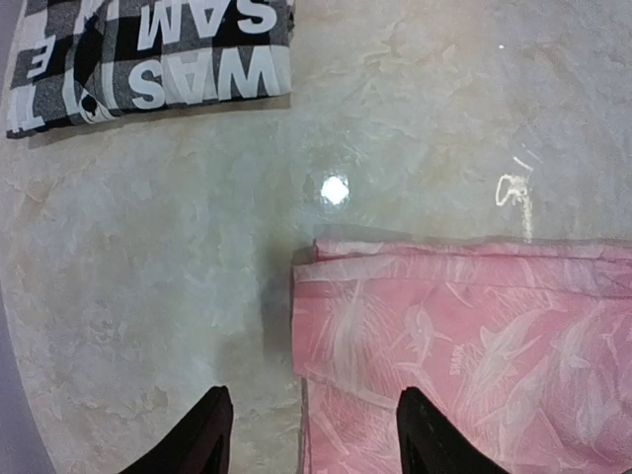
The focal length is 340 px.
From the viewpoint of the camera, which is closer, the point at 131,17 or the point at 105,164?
the point at 131,17

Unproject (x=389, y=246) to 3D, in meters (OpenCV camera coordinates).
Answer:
(0.052, 0.010, 0.228)

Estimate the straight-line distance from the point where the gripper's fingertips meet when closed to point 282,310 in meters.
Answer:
0.138

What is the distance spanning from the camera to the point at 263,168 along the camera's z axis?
228 mm

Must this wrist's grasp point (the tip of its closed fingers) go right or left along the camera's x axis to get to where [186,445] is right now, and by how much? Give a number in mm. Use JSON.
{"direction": "left", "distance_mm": 29}

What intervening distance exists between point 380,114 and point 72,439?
411mm

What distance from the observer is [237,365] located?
230 millimetres

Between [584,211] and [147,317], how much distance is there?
1.220ft

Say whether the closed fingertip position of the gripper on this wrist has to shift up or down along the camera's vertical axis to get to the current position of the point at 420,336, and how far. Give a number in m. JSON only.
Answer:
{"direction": "down", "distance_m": 0.023}

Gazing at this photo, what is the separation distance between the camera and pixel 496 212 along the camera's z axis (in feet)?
0.749

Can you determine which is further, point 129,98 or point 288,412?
point 288,412

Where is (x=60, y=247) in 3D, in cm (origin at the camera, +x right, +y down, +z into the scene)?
(-21.4, 1.3, 22.9)

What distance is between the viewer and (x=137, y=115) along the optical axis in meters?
0.228

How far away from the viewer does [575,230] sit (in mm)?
228

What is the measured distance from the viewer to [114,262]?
0.229 m

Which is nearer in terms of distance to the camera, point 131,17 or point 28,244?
point 131,17

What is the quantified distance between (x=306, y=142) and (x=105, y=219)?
6.56 inches

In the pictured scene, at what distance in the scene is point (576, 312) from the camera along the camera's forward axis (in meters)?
0.222

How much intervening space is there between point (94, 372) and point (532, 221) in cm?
38.5

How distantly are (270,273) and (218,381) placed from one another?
0.309 feet

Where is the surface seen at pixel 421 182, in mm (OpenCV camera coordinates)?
(76, -35, 228)

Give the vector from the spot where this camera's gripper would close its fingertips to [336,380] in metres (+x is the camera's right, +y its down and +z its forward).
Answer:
(0.016, 0.056, 0.136)

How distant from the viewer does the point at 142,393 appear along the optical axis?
230 mm

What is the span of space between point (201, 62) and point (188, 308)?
0.171m

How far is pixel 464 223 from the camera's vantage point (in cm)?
22.8
